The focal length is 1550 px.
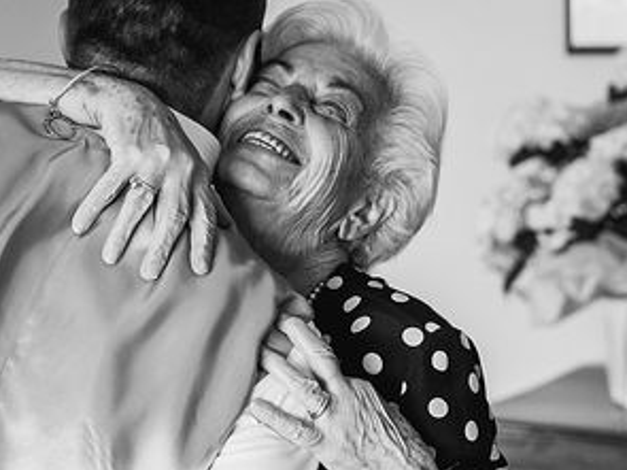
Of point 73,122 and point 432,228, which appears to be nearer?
point 73,122

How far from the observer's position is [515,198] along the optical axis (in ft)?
10.4

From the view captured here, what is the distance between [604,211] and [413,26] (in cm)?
93

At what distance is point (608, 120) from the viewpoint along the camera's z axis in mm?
3247

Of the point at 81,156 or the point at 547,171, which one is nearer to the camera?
the point at 81,156

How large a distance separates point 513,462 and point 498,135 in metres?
0.68

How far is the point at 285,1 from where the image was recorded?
3.92 metres

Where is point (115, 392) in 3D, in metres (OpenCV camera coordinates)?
(-0.15, 0.12, 1.18)

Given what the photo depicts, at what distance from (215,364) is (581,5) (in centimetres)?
255

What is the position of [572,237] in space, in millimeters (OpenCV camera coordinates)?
(514, 4, 3082)

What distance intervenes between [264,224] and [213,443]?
40cm

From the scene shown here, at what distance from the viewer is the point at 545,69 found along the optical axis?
12.0 feet

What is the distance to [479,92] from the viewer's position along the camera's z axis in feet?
12.2

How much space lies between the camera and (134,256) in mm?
1217

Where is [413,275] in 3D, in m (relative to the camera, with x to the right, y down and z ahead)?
(0.24, 0.10, 3.78)

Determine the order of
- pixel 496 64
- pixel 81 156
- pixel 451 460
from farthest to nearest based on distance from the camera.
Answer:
1. pixel 496 64
2. pixel 451 460
3. pixel 81 156

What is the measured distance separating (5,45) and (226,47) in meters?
2.41

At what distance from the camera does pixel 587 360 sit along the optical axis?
3643mm

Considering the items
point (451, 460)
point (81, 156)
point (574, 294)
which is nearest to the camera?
point (81, 156)

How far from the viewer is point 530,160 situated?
3186 millimetres

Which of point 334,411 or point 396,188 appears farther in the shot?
point 396,188

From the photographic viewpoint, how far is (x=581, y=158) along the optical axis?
3.11 metres

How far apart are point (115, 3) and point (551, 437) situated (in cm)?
190
